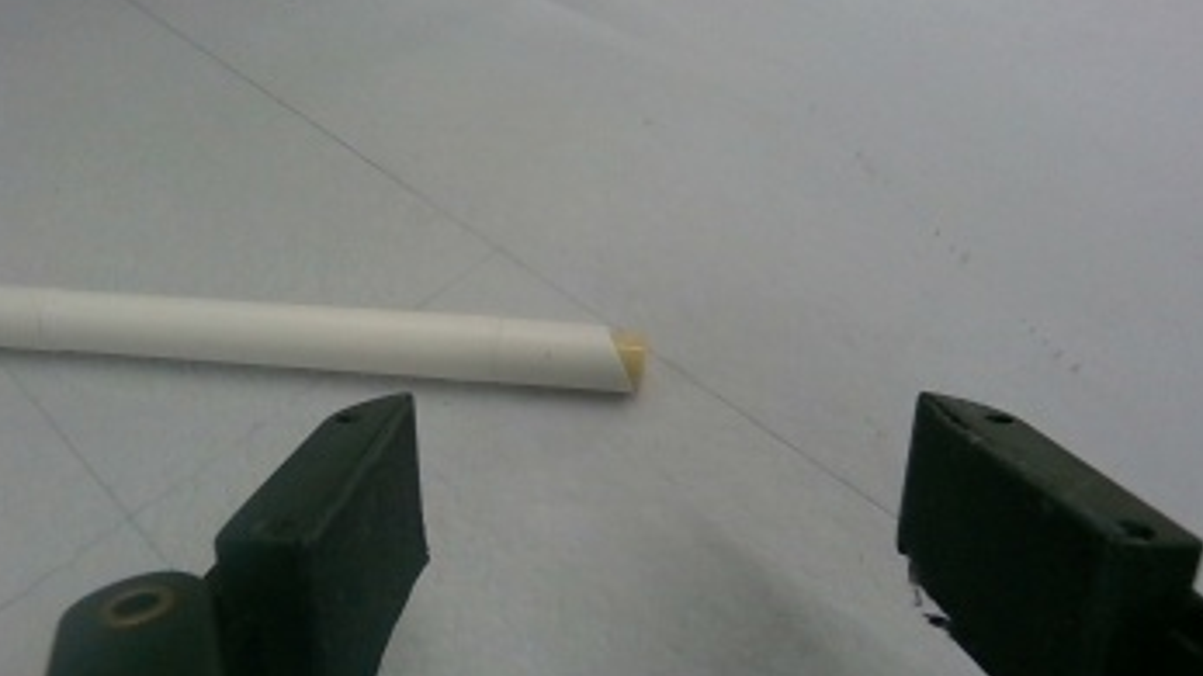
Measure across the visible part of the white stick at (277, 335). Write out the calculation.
Actual span ≈ 1.2 cm
Edges: (275, 367), (279, 308)
Apparent span = sqrt((279 - 275)^2 + (367 - 308)^2) = 59 px
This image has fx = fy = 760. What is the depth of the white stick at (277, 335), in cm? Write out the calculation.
Depth = focal length * actual span / apparent span = 760 * 1.2 / 59 = 15.5 cm
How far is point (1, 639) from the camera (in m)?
0.124
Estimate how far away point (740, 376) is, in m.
0.158
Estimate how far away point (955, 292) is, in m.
0.173
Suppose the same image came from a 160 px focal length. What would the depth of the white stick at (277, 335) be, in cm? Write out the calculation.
Depth = focal length * actual span / apparent span = 160 * 1.2 / 59 = 3.3 cm
